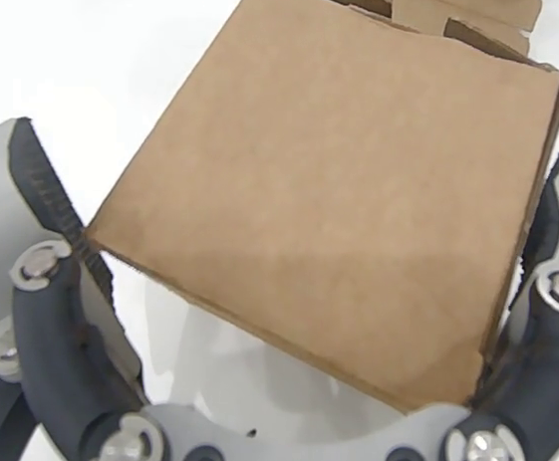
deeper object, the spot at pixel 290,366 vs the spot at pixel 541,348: spot at pixel 290,366
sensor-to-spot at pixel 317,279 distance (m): 0.09
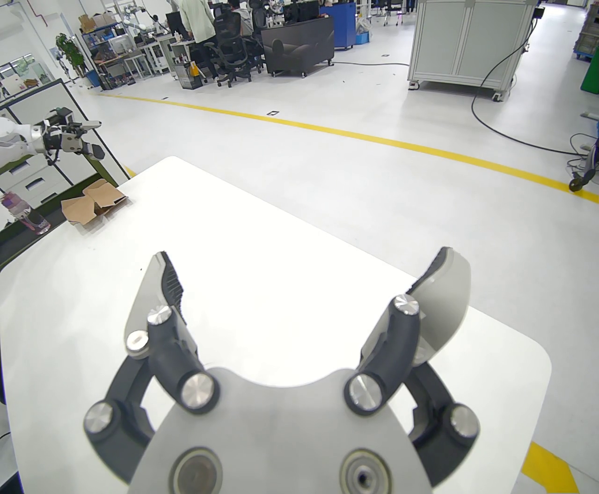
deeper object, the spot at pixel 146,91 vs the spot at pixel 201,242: spot at pixel 146,91
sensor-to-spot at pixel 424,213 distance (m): 1.24
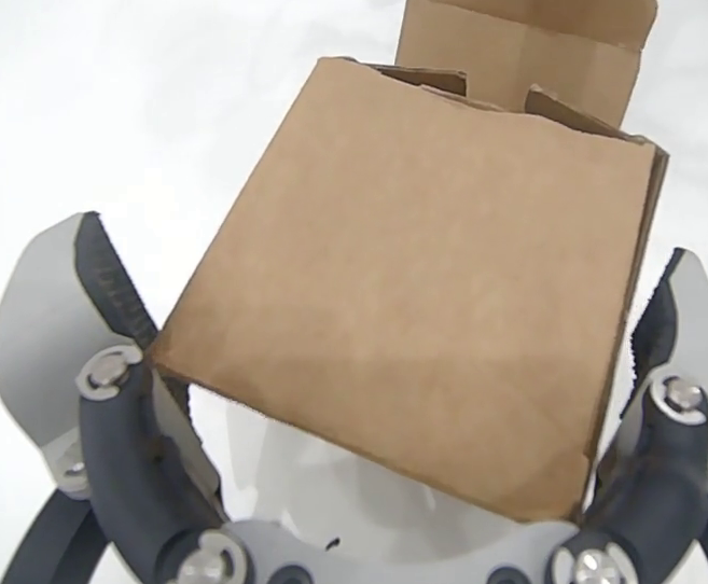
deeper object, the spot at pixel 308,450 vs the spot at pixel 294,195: spot at pixel 308,450
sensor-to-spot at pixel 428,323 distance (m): 0.09
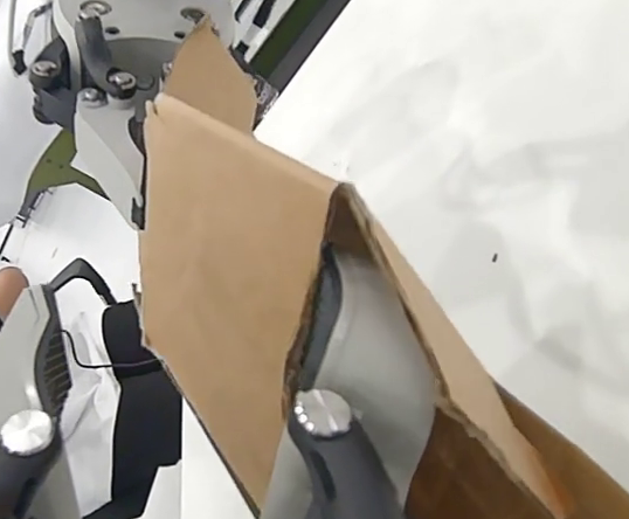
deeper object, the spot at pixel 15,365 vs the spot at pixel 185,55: spot at pixel 185,55
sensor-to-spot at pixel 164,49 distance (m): 0.20
